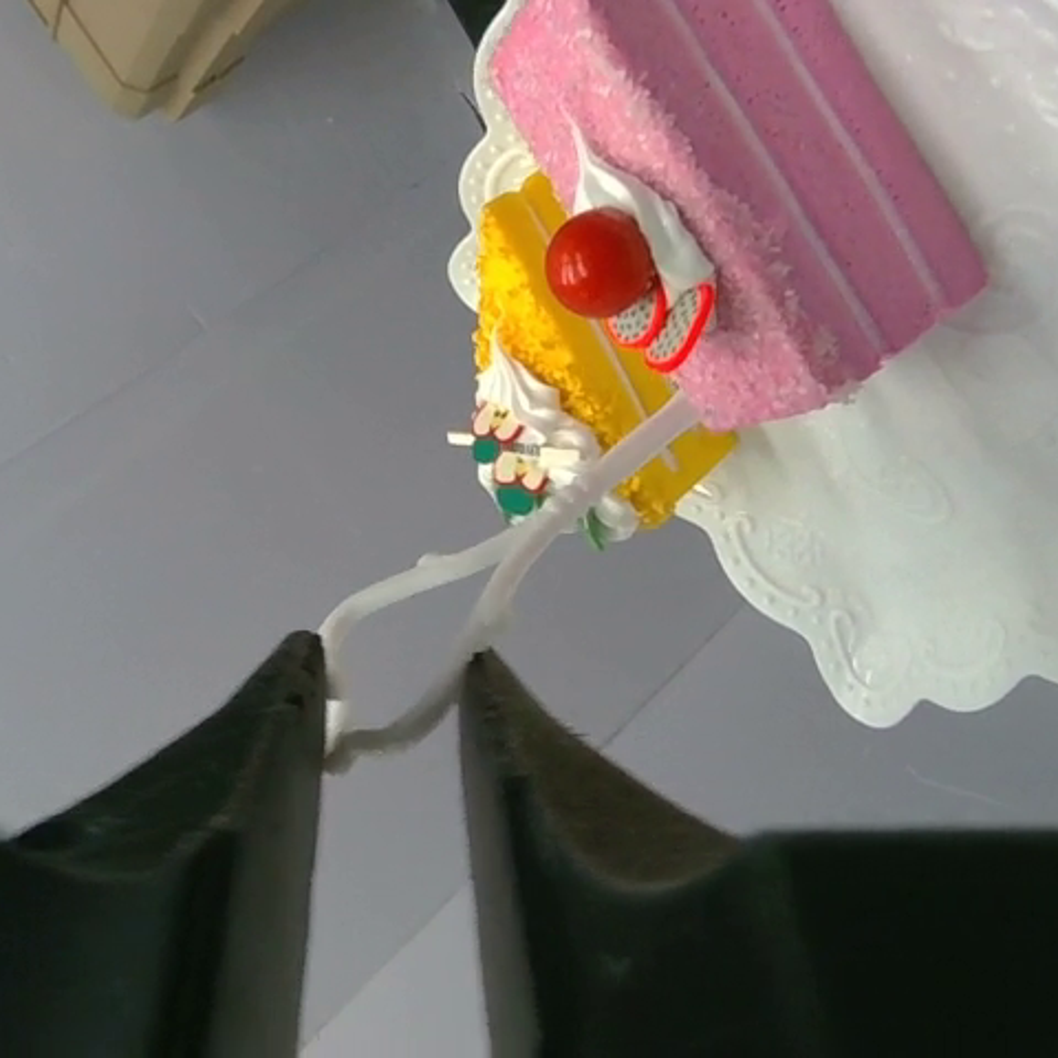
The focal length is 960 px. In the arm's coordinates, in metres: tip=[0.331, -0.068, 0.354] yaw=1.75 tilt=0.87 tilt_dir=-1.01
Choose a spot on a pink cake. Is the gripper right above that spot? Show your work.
Pink cake: at (713, 93)
Going straight down, the gripper lands at: (721, 361)
Offset right in the picture ≈ -0.026 m
Offset up in the picture ≈ 0.035 m
Picture right, in the arm's axes = (cos(yaw), sin(yaw)) = (cos(1.75), sin(1.75)) = (-0.178, 0.984)
Picture up, in the arm's axes = (-sin(yaw), cos(yaw)) = (-0.984, -0.178)
Move = offset right · picture right + offset up · picture up = -0.026 · (-0.178, 0.984) + 0.035 · (-0.984, -0.178) = (-0.030, -0.032) m
New position = tip + move = (0.331, -0.068) + (-0.030, -0.032) = (0.301, -0.100) m
Distance to move = √((-0.030)² + (-0.032)²) = 0.044 m
Lined up (within 0.02 m)? 0.044 ≥ 0.02, so no
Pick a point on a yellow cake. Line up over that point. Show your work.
Yellow cake: at (556, 342)
Going straight down, the gripper lands at: (721, 361)
Offset right in the picture ≈ -0.031 m
Offset up in the picture ≈ -0.022 m
Picture right, in the arm's axes = (cos(yaw), sin(yaw)) = (cos(1.75), sin(1.75)) = (-0.178, 0.984)
Picture up, in the arm's axes = (-sin(yaw), cos(yaw)) = (-0.984, -0.178)
Move = offset right · picture right + offset up · picture up = -0.031 · (-0.178, 0.984) + (-0.022) · (-0.984, -0.178) = (0.027, -0.027) m
New position = tip + move = (0.331, -0.068) + (0.027, -0.027) = (0.358, -0.095) m
Distance to move = √(0.027² + (-0.027)²) = 0.038 m
Lined up before moving (within 0.02 m)? 0.038 ≥ 0.02, so no
